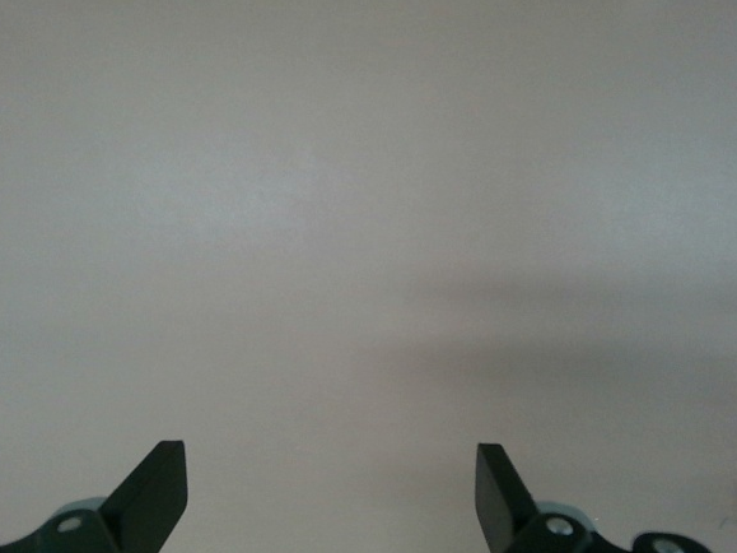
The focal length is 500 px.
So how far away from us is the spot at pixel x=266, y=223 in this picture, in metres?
approx. 0.606 m
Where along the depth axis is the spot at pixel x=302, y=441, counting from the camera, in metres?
approx. 0.626 m
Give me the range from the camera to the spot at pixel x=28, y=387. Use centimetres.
approx. 63.4 cm
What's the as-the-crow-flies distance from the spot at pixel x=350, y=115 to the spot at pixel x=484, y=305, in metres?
approx. 0.280 m
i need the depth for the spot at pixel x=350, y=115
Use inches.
approx. 23.3 in
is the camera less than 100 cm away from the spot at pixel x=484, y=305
yes
